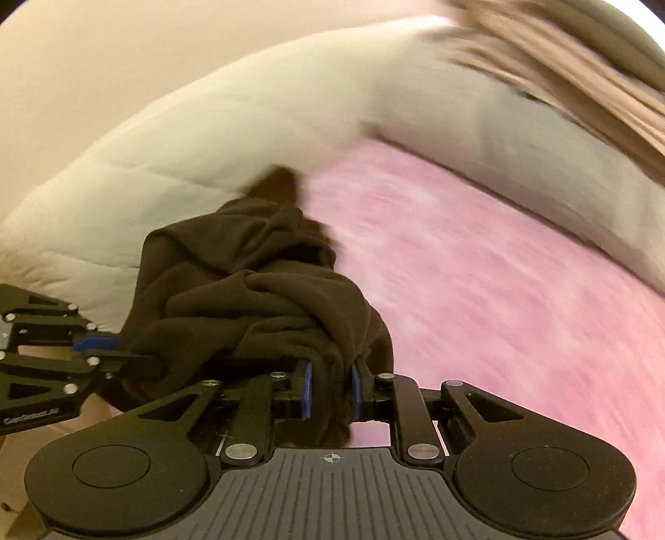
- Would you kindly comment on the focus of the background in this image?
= Soft and somewhat blurry.
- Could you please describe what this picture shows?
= A black robotic gripper is close to a crumpled dark brown cloth on a mottled pink surface, with pale cushion-like items and folded fabric behind it.
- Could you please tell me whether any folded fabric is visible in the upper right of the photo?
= Yes, there is a stack of folded fabric in the upper right.
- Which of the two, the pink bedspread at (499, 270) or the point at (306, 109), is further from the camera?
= point at (306, 109)
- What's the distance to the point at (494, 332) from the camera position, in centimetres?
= 33.4
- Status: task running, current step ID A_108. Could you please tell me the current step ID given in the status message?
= The current step ID is A_108.
